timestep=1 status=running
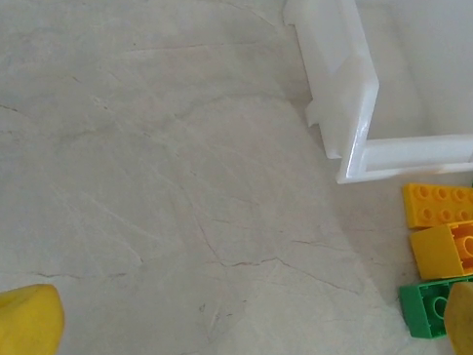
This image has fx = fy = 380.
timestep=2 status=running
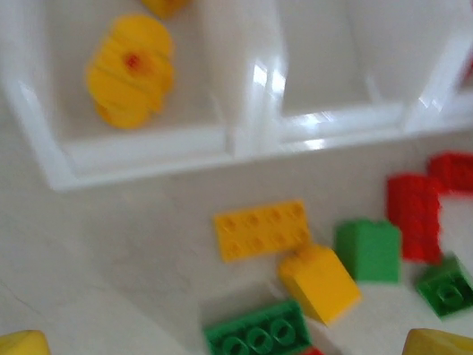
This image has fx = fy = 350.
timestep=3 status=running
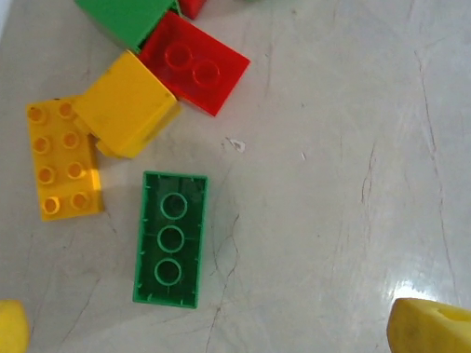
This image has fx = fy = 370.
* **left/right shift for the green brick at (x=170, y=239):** left 1.7 cm
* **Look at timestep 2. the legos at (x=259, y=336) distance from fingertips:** 13.9 cm
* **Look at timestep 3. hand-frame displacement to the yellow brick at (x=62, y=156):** left 7.5 cm, then up 0.0 cm, then forward 11.0 cm
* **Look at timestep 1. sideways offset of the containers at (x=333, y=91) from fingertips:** right 5.4 cm
